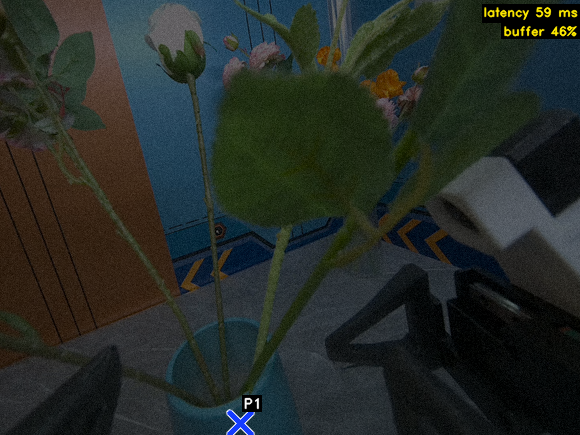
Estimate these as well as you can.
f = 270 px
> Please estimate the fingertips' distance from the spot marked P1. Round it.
7 centimeters.
